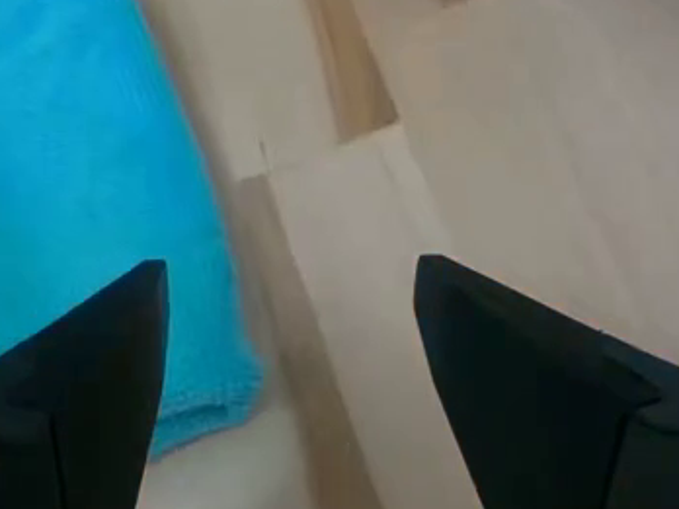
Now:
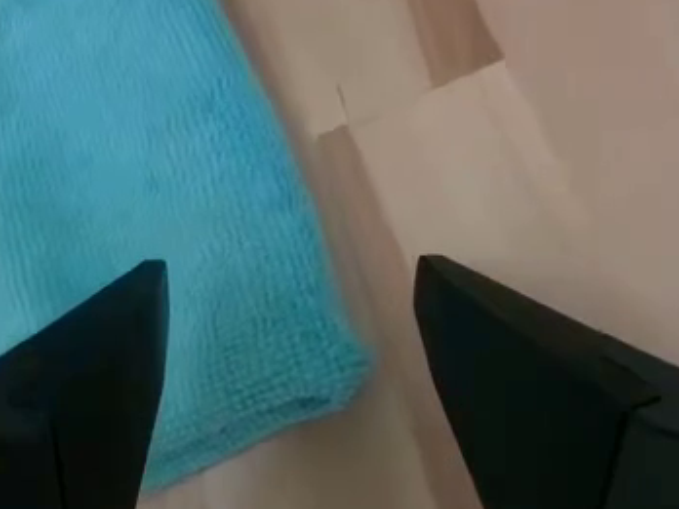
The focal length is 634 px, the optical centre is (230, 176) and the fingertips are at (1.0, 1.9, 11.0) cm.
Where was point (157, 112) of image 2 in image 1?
[101, 152]
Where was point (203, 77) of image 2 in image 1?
[144, 123]
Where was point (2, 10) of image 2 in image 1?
out of view
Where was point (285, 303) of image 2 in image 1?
[195, 323]
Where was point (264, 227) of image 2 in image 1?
[185, 257]
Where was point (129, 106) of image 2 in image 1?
[77, 145]
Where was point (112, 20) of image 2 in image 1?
[68, 69]
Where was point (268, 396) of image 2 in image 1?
[171, 403]
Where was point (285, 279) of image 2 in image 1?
[198, 302]
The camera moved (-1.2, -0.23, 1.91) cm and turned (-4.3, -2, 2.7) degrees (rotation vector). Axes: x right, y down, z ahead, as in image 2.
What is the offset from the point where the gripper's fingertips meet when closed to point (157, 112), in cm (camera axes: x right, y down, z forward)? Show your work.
Same point in image 1: (101, 152)
Lens distortion: small
Corrected for the turn = (101, 152) rotated by (4.3, 2, -2.7) degrees = (121, 110)
Parallax in x = 121 − 157 = -36 px
Pixels from centre = 121 − 230 = -109 px
Depth = (focal length × move right − pixels from centre × move ahead) / parallax = (634 × (-1.2) − (-109) × 1.91) / (-36) = (-760.8 − (-208.19)) / (-36) = -552.61 / (-36) = 15.4 cm
Right of the camera = (x − centre x) × depth / focal length = (157 − 230) × 15.4 / 634 = -1.8 cm
Down from the camera = (y − centre y) × depth / focal length = (112 − 176) × 15.4 / 634 = -1.6 cm
From the fingertips = (right, down, depth) − fingertips = (-1.8, -1.6, 15.4) − (1.0, 1.9, 11.0) = (-2.8, -3.5, 4.4) cm
Between the fingers? no
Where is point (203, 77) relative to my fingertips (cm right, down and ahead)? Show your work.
Same point in image 1: (144, 123)
Lens distortion: small
Corrected for the turn = (144, 123) rotated by (4.3, 2, -2.7) degrees = (162, 79)
Parallax in x = 162 − 203 = -41 px
Pixels from centre = 162 − 230 = -68 px
Depth = (focal length × move right − pixels from centre × move ahead) / parallax = (634 × (-1.2) − (-68) × 1.91) / (-41) = (-760.8 − (-129.88)) / (-41) = -630.92 / (-41) = 15.4 cm
Right of the camera = (x − centre x) × depth / focal length = (203 − 230) × 15.4 / 634 = -0.7 cm
Down from the camera = (y − centre y) × depth / focal length = (77 − 176) × 15.4 / 634 = -2.4 cm
From the fingertips = (right, down, depth) − fingertips = (-0.7, -2.4, 15.4) − (1.0, 1.9, 11.0) = (-1.7, -4.3, 4.4) cm
Between the fingers? no
